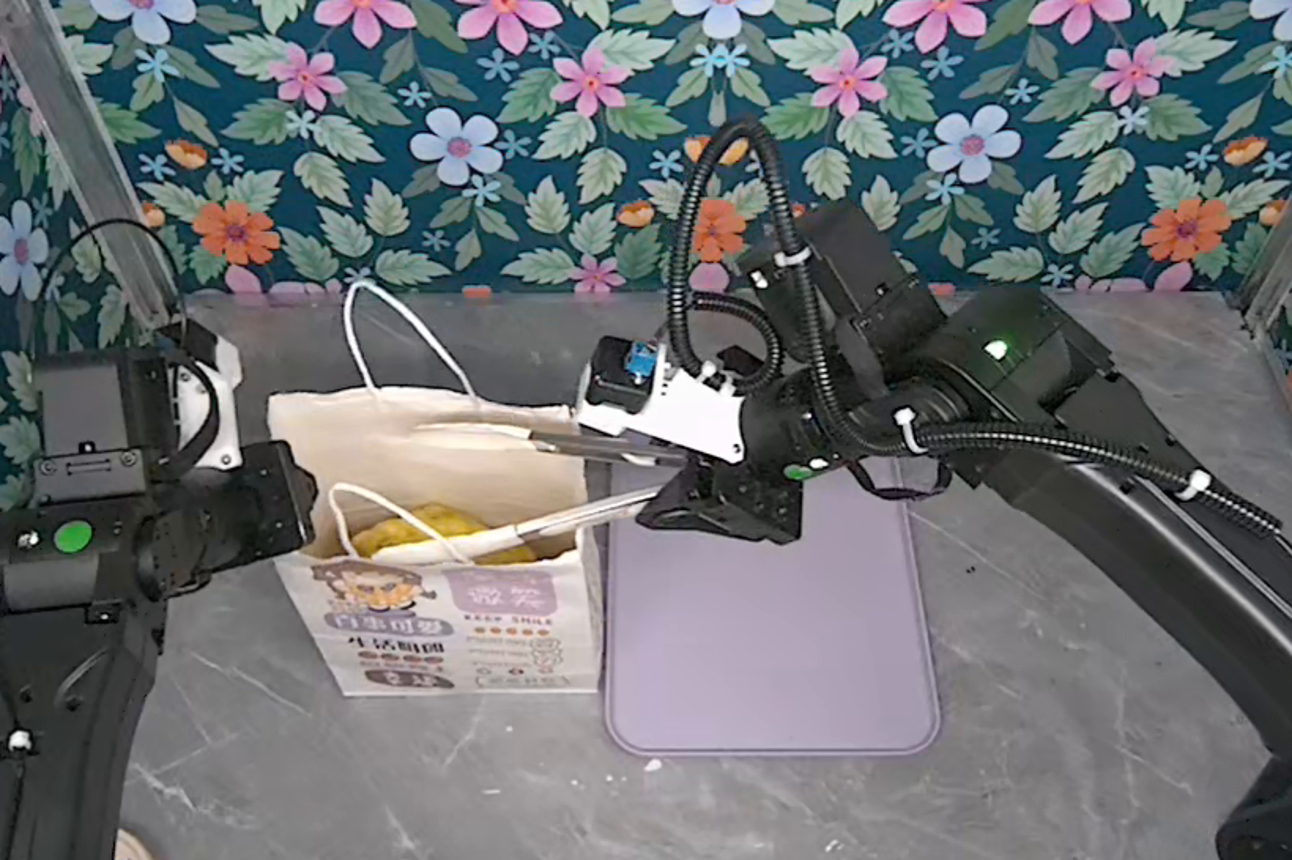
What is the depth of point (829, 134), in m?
1.114
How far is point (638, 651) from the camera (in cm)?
97.1
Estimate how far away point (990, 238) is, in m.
1.213
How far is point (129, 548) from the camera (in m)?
0.512
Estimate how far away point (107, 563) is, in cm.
49.4
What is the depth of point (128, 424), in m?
0.574
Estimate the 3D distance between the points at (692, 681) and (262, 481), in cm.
42.5
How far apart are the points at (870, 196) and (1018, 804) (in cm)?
59.7
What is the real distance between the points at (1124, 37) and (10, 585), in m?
0.969
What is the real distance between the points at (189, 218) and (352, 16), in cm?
31.5
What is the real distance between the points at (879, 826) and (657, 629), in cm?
23.5
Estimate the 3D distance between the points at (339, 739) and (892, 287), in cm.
62.3
